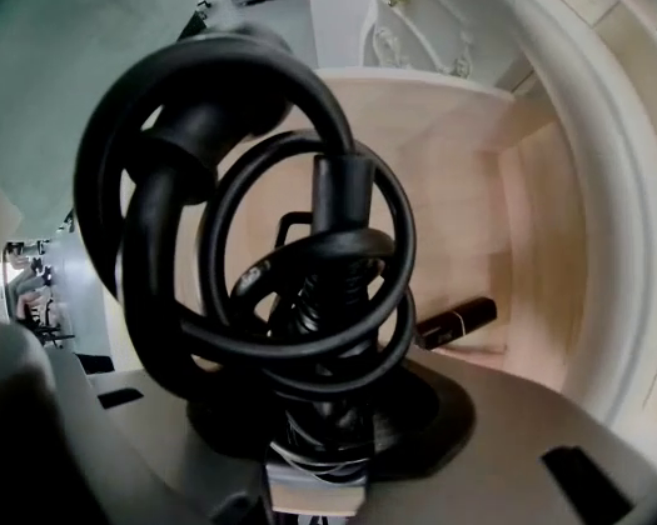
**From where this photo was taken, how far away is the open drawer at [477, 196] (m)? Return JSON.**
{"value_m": 0.146}

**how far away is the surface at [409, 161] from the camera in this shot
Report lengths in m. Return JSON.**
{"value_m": 0.156}

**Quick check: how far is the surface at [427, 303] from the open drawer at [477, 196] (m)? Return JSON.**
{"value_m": 0.112}

